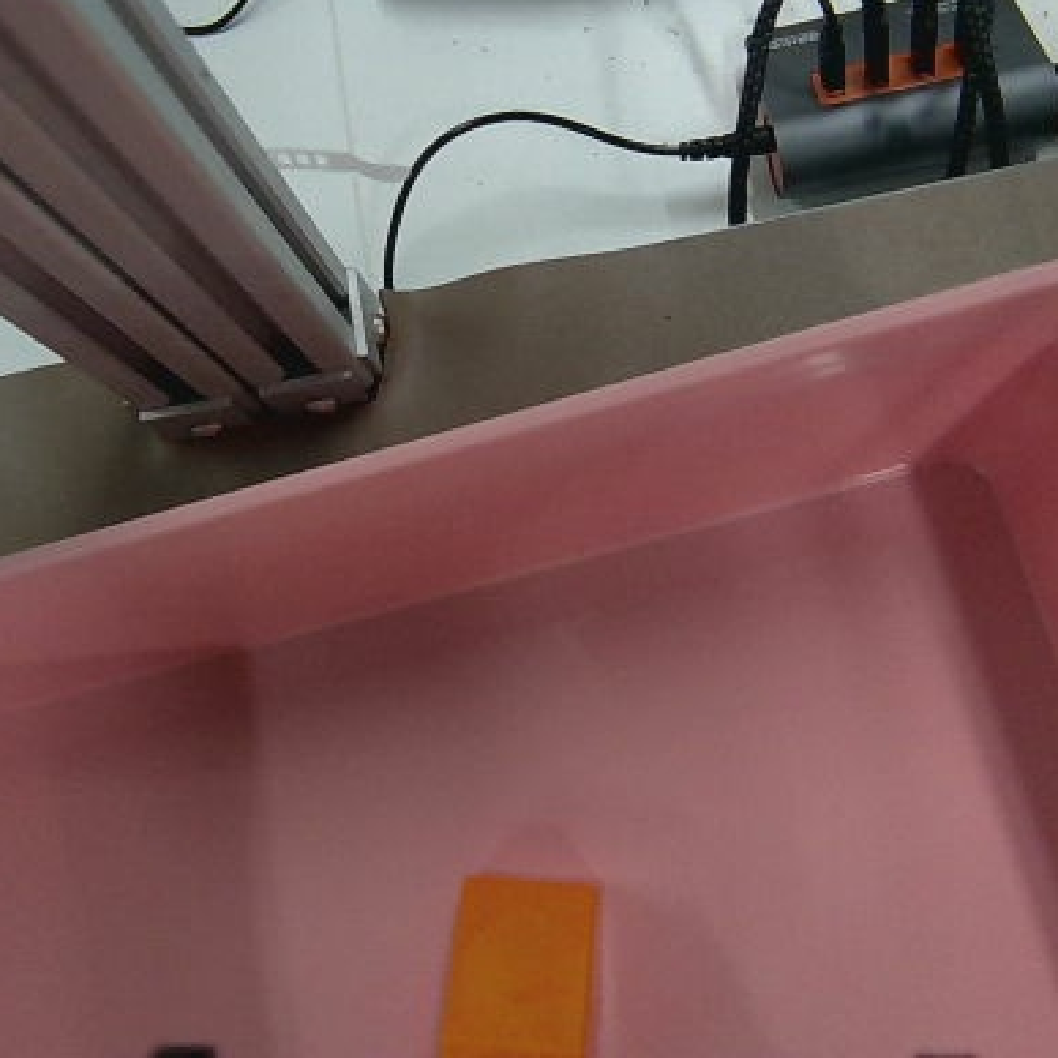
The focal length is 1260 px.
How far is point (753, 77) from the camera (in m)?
0.357
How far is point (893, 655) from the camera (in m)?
0.307
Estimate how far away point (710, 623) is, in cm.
31.8
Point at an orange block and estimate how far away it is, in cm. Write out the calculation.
Location: (527, 933)
Edges: (454, 965), (593, 976)
Apparent size = sqrt((593 - 454)^2 + (976 - 965)^2) = 139 px
Real size ≈ 3.1 cm
Distance from the camera = focal length * real size / apparent size = 1260 * 3.1 / 139 = 28.1 cm
